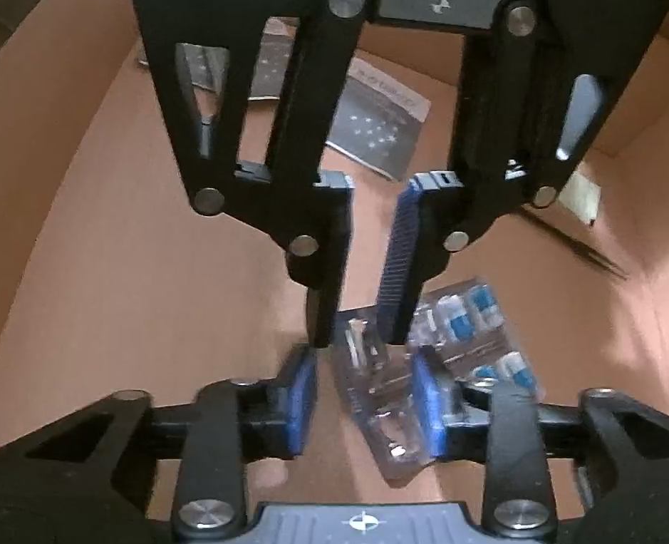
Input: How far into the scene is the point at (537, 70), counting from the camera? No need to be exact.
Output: Around 4in.
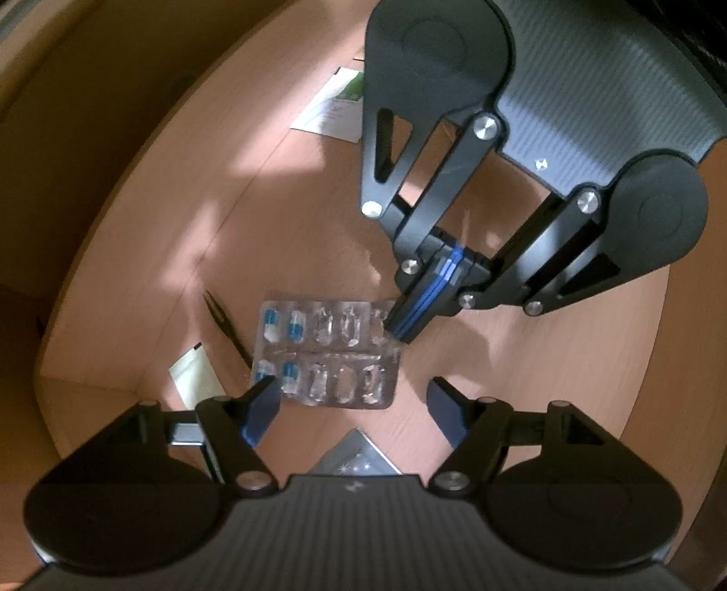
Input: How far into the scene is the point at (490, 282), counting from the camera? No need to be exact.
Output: Around 5in.
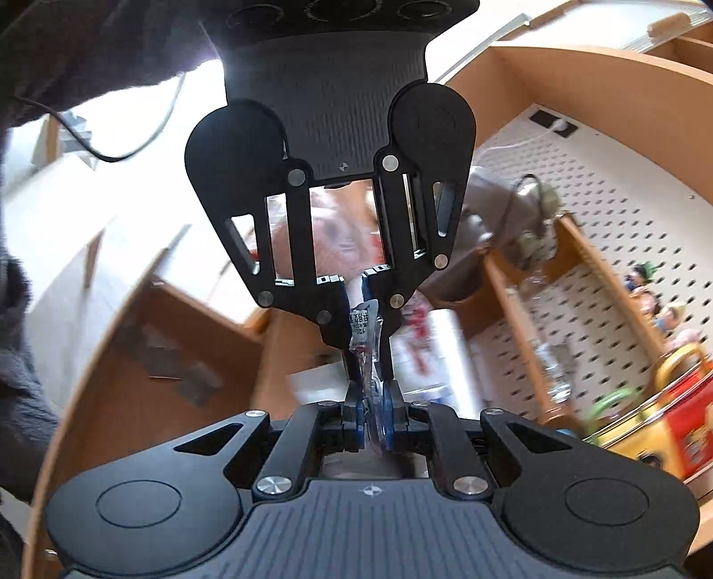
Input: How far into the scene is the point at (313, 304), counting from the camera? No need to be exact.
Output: Around 5in.
